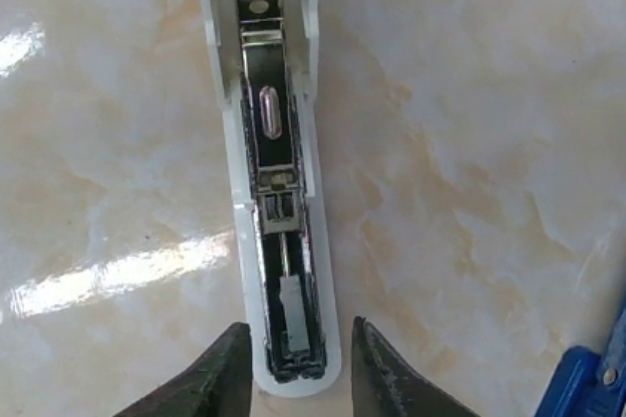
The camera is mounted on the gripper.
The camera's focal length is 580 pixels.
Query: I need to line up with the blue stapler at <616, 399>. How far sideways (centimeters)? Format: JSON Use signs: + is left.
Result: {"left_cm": -9.7}
